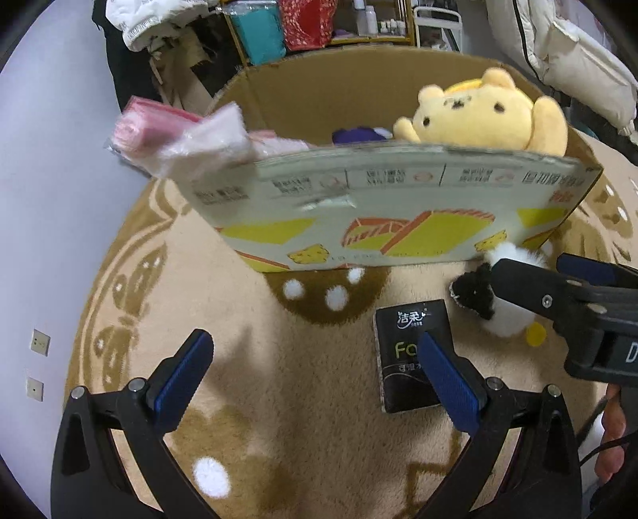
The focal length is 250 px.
Query: What's the z-distance of the black tissue pack from the camera? If it isn't there, say 'unknown'.
Result: Approx. 0.127 metres
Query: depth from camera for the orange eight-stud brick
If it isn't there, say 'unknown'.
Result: unknown
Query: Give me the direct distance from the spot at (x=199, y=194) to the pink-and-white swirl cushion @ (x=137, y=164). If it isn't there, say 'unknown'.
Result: unknown
Query: How far do you reckon the spot at (x=181, y=379) is from the spot at (x=161, y=281)?
Result: Approx. 0.174 metres
Query: What's the range from the camera to the spot at (x=469, y=143)?
Result: Approx. 0.102 metres
Query: Depth estimate for the yellow plush, please. If it isn't there, say 'unknown'.
Result: Approx. 0.086 metres
